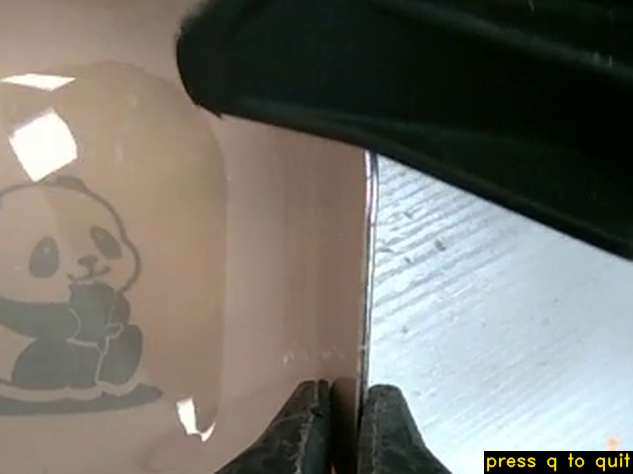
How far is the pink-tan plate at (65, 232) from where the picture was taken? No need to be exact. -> 7 inches
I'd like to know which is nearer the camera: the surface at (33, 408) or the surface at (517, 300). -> the surface at (33, 408)
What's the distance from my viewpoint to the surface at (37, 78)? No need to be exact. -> 7 inches
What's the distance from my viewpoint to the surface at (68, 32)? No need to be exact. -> 7 inches
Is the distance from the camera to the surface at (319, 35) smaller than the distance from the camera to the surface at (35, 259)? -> yes
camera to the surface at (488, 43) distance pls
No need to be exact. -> 4 inches
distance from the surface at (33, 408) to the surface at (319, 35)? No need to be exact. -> 4 inches
